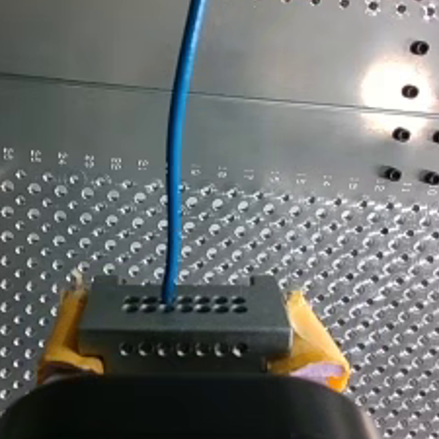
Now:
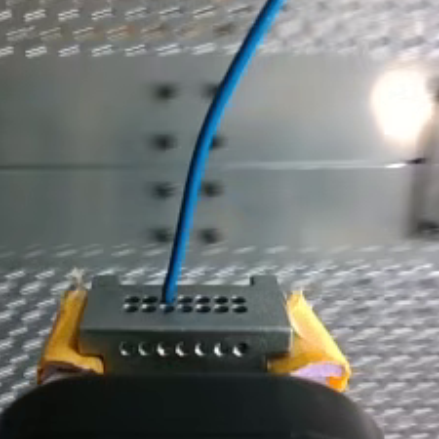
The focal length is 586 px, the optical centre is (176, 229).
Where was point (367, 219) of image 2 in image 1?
out of view
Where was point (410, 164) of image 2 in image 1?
out of view
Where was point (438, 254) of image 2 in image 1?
out of view
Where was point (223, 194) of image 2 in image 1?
out of view
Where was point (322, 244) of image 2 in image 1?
out of view
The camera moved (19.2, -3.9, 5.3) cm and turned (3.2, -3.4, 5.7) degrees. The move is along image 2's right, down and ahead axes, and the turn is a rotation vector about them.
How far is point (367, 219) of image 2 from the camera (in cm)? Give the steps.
Same point in image 1: out of view, so can't triangulate
Estimated depth ≈ 37.5 cm
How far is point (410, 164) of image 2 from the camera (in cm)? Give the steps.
Same point in image 1: out of view, so can't triangulate
Estimated depth ≈ 36.5 cm
